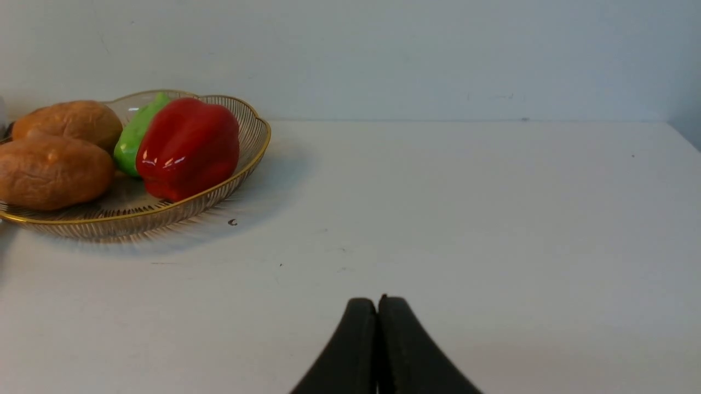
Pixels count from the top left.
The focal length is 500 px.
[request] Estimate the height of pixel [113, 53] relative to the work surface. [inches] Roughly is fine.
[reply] 3 inches
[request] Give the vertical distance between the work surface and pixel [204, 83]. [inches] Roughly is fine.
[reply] 2 inches
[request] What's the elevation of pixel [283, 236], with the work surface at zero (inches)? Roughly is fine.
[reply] 0 inches
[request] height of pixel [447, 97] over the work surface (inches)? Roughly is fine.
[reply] 1 inch
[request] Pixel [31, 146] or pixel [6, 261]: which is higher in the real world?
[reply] Pixel [31, 146]
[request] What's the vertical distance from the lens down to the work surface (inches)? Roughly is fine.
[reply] 9 inches
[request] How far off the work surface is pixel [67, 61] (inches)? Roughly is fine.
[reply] 3 inches
